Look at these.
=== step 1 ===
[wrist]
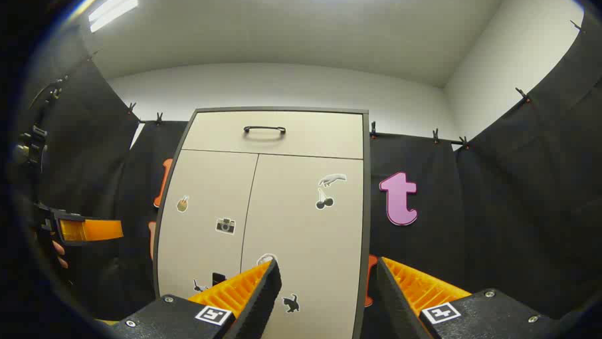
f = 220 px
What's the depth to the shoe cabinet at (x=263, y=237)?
0.46 metres.

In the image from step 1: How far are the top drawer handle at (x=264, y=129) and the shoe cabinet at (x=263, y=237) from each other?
0.33 metres.

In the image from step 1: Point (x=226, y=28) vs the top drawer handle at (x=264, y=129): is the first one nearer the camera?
No.

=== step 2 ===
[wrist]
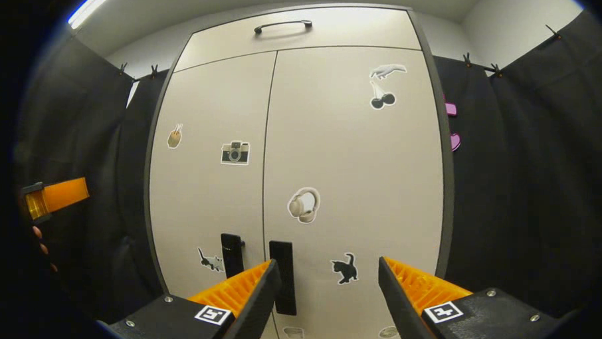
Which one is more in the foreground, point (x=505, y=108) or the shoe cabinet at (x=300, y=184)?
The shoe cabinet at (x=300, y=184).

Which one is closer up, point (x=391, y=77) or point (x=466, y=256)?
Point (x=391, y=77).

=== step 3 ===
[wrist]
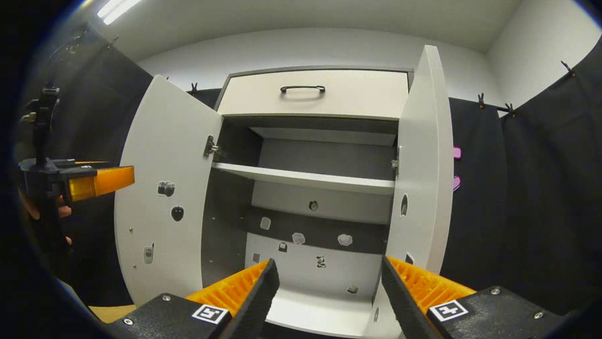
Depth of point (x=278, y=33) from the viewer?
1.96 metres.

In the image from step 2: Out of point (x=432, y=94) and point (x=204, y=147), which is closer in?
Point (x=432, y=94).

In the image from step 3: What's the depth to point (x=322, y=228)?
0.67 metres.

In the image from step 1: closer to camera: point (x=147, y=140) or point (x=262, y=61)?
Point (x=147, y=140).

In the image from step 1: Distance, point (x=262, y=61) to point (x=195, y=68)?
0.88 metres.

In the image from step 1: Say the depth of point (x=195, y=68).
2.15 metres.

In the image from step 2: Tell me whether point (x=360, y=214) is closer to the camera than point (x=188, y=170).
Yes.

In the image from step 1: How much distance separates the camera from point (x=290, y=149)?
0.55 metres.

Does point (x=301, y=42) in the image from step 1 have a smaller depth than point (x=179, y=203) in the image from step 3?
No.

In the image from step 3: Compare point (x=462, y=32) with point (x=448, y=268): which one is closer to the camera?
Point (x=448, y=268).

